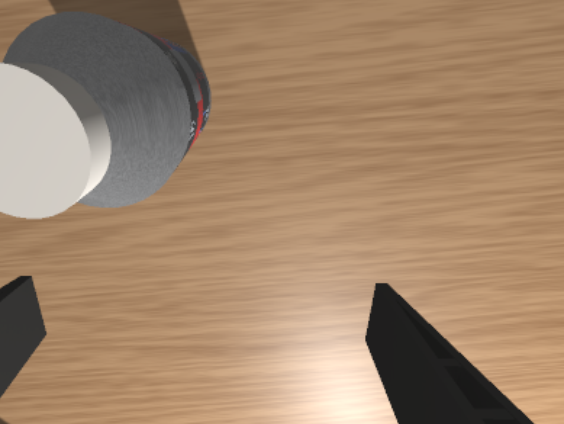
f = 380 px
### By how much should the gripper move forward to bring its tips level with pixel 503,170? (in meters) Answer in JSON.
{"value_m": 0.150}

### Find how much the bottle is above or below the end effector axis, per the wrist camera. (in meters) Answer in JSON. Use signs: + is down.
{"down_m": -0.042}

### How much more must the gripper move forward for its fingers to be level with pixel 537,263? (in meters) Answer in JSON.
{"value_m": 0.152}

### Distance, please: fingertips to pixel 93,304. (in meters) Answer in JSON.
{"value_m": 0.200}

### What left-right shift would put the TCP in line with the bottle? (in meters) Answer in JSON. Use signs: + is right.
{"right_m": -0.026}

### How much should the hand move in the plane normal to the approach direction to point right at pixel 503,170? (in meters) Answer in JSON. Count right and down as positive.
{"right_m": 0.162, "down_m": -0.001}

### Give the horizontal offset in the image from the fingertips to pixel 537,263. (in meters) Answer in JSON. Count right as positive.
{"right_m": 0.203}

